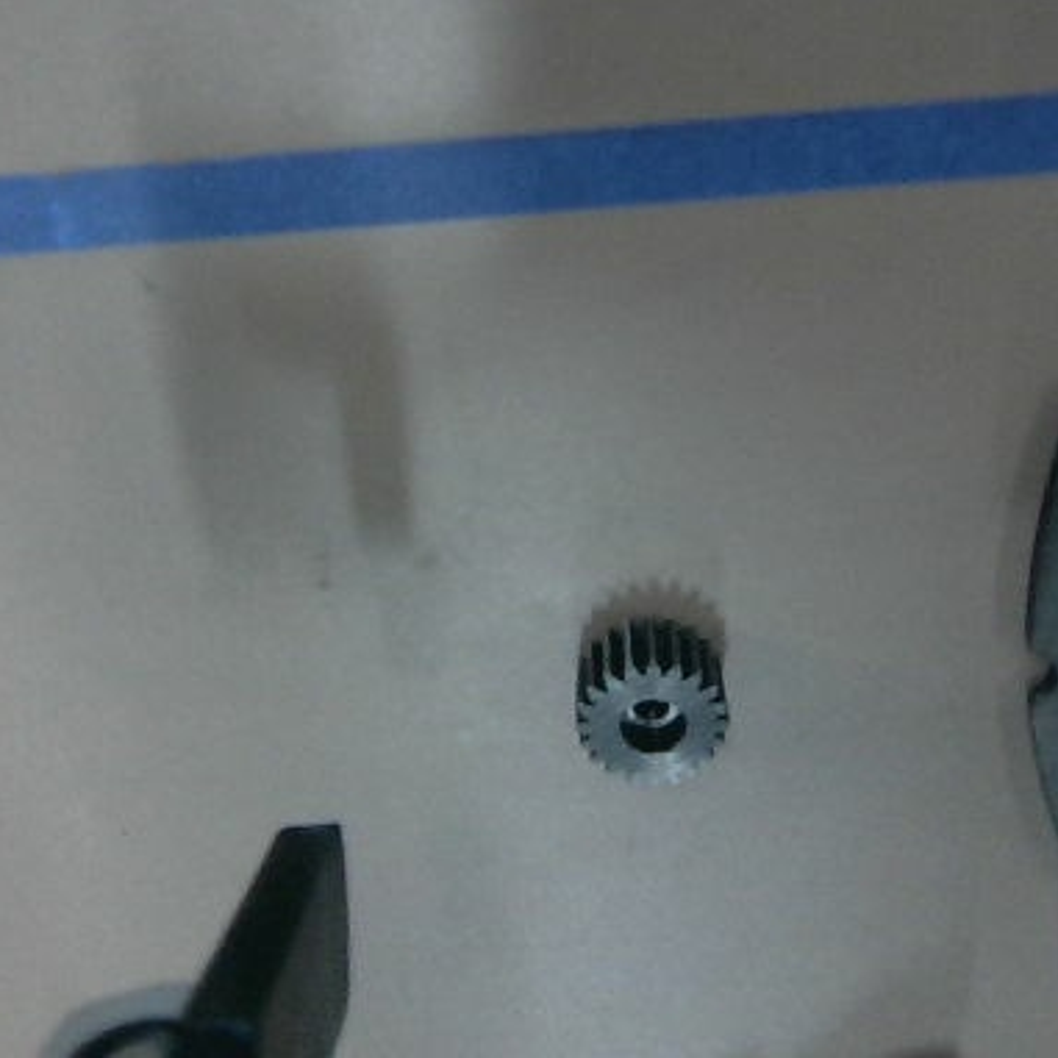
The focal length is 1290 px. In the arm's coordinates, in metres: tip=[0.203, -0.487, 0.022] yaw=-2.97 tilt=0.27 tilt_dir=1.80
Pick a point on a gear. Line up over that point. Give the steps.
Gear: pixel (648, 692)
Where the gripper would land: (684, 743)
Gap right in the image: about -0.006 m
Gap up in the image: about 0.008 m
Image right, in the arm's axes = (cos(yaw), sin(yaw)) = (cos(-2.97), sin(-2.97)) = (-0.985, -0.171)
Image up, in the arm's axes = (-sin(yaw), cos(yaw)) = (0.171, -0.985)
Move = gap right * image right + gap up * image up = -0.006 * (-0.985, -0.171) + 0.008 * (0.171, -0.985) = (0.007, -0.007) m
Target = tip + move = (0.203, -0.487) + (0.007, -0.007) = (0.210, -0.494) m
Length of the move = sqrt(0.007^2 + (-0.007)^2) = 0.010 m
Already lined up (within 0.02 m)? 0.010 < 0.02, so yes
